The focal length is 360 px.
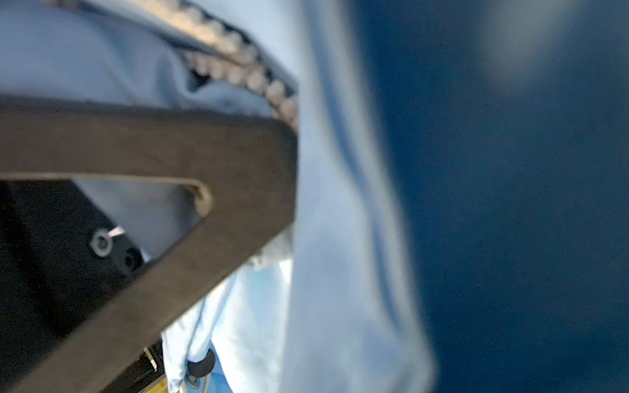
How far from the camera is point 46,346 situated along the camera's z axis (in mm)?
81

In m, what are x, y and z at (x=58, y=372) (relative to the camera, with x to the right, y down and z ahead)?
(-0.046, 0.029, 0.076)

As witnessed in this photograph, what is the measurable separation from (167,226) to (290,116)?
1.26 inches

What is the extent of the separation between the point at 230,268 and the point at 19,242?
0.133ft

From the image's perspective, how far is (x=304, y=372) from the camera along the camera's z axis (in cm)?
7.0

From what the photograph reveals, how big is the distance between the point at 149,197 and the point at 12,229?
0.088ft

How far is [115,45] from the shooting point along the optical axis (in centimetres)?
6.5

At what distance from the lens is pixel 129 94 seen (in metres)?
0.066

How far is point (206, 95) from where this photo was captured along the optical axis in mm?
67

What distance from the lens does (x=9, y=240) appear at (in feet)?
0.254

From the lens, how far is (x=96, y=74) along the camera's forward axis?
0.065 meters

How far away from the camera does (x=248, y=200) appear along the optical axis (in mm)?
74

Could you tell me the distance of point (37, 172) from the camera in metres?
0.066

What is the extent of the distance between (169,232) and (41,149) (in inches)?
0.97

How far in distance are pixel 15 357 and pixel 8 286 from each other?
0.040 feet

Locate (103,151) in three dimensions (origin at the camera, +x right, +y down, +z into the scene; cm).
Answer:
(-3.6, -0.8, 6.7)

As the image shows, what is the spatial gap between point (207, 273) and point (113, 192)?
0.076 feet

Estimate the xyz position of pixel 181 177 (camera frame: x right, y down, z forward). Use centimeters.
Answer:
(-2.5, -0.4, 7.1)
